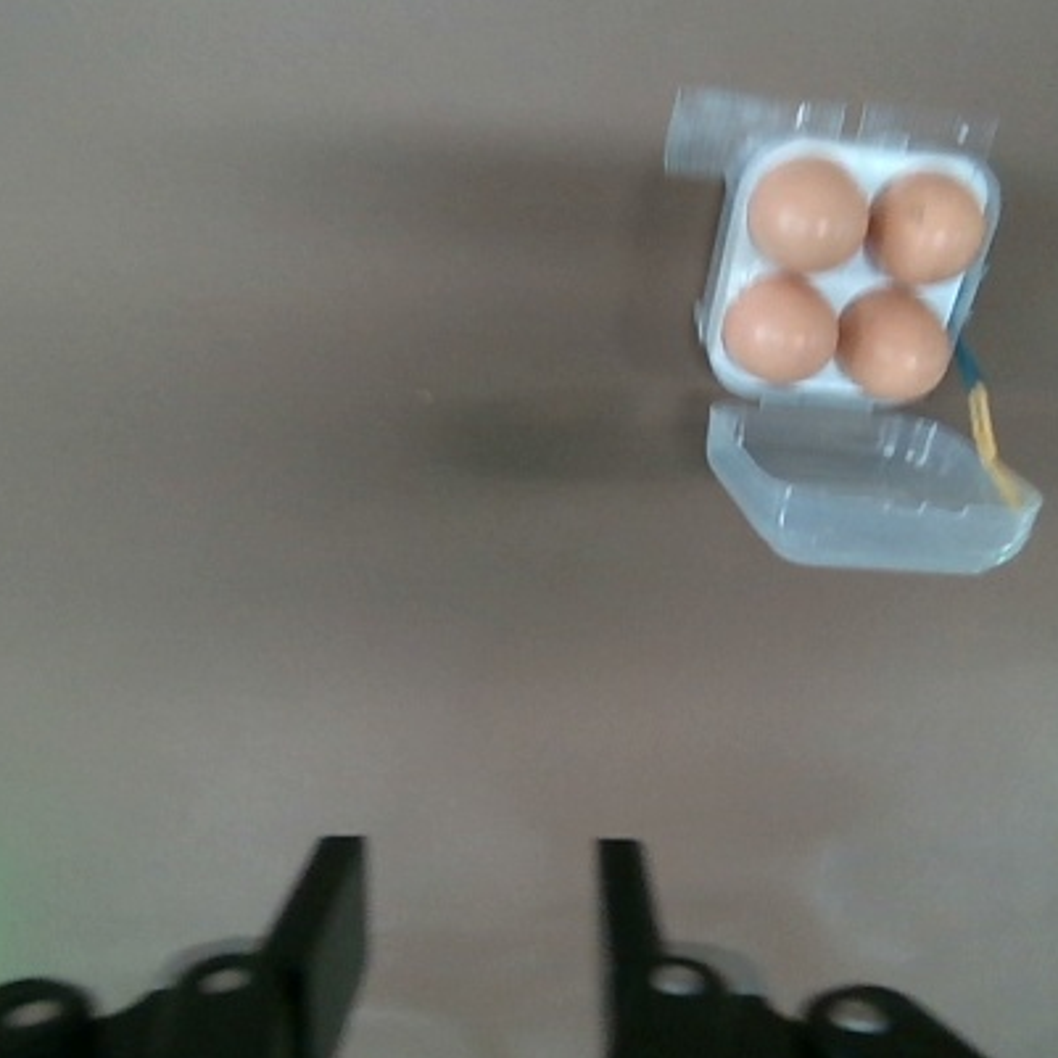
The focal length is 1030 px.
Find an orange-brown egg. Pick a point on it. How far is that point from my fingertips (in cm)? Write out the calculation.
Where the fingertips would meet: pixel (479, 896), depth ≈ 16.4 cm
Orange-brown egg: pixel (924, 220), depth ≈ 36.5 cm
Forward = object depth - fingertip depth = 36.5 - 16.4 = 20.1 cm
Right of the fingertips ≈ 14.7 cm
Down from the fingertips ≈ -16.6 cm
Total distance = √(forward² + right² + down²) = √(20.1² + 14.7² + (-16.6)²) = 29.9 cm
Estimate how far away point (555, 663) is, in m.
0.516
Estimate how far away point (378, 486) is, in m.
0.456
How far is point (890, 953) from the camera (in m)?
0.668
